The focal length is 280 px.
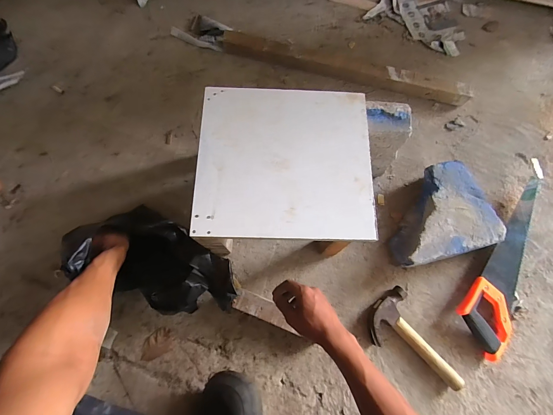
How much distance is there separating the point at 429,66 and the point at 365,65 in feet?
0.72

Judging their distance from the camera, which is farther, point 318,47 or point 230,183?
point 318,47

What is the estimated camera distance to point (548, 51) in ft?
2.78

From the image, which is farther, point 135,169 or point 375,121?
point 135,169

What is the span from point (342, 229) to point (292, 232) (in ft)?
0.26

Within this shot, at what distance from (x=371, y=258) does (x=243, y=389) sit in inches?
14.77

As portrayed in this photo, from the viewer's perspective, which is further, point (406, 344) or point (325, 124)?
point (406, 344)

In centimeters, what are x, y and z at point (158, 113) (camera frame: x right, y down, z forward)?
(-31.1, -24.8, 72.8)

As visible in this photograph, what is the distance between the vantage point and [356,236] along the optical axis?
1.423 feet

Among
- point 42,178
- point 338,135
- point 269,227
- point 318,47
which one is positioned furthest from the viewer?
point 318,47

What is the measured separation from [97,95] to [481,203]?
98.9 centimetres

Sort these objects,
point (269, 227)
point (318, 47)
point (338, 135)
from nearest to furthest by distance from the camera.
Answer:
1. point (269, 227)
2. point (338, 135)
3. point (318, 47)

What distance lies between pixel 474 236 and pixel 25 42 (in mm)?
1242

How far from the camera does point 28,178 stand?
2.152 ft

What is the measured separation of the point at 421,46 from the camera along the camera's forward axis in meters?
0.83

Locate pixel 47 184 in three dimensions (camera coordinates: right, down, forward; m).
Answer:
(-0.543, -0.055, 0.656)

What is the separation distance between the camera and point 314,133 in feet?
1.59

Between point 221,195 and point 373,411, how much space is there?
0.35 m

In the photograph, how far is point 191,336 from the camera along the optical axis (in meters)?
0.58

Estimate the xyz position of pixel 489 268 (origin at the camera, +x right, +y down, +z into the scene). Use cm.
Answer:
(50.2, 14.5, 65.3)

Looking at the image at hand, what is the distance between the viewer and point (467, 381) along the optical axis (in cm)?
57.4

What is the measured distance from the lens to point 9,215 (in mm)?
630

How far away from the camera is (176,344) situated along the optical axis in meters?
0.57
